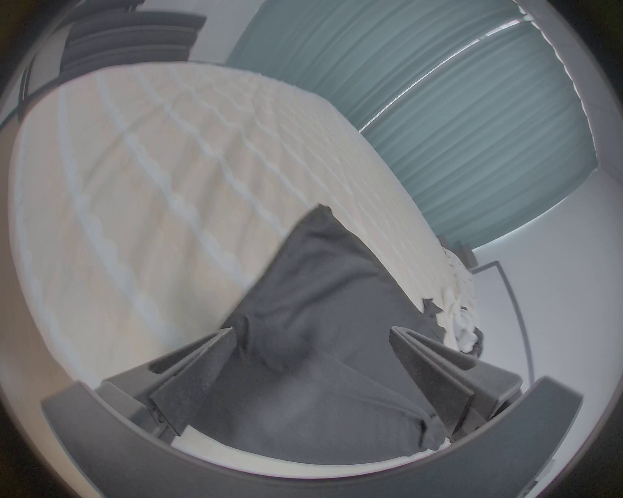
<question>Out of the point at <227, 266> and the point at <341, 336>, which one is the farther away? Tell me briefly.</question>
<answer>The point at <341, 336> is deeper.</answer>
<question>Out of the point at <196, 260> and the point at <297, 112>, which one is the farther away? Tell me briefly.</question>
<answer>The point at <297, 112> is deeper.</answer>
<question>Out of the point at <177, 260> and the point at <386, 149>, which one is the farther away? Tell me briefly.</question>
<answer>The point at <386, 149> is deeper.</answer>
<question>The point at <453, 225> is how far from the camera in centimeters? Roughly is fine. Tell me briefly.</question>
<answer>Approximately 143 centimeters.</answer>
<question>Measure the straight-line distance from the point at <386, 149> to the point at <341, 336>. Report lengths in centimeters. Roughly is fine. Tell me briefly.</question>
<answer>It comes to 160 centimeters.</answer>
